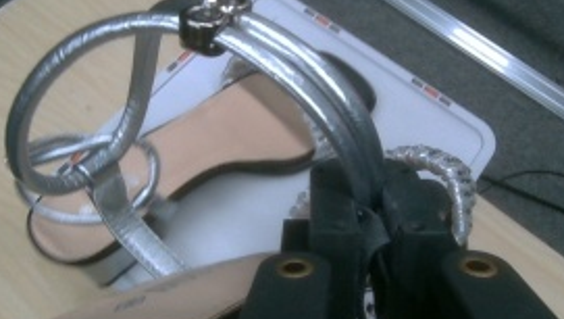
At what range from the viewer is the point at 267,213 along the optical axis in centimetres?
31.8

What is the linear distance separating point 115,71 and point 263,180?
31.8 cm

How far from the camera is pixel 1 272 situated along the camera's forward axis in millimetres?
469

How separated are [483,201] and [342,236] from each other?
1.566 feet

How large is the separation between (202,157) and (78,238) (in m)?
0.089

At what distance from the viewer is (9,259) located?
18.62 inches

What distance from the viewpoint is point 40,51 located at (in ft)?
1.851

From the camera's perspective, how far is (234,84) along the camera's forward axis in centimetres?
34.1

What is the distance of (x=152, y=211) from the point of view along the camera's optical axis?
0.296 m

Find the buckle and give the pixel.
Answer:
(213, 15)

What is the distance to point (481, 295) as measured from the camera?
0.063 metres

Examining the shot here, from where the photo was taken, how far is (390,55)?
1.338 metres

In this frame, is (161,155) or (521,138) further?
(521,138)

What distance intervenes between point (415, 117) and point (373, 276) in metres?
0.280

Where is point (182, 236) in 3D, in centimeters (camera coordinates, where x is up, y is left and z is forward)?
(-5.2, 6.7, 31.2)

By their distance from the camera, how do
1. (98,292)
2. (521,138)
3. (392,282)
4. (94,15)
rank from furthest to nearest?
(521,138), (94,15), (98,292), (392,282)

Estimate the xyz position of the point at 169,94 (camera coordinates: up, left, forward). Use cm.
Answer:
(4.9, 8.5, 35.4)

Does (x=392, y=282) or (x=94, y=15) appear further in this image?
(x=94, y=15)
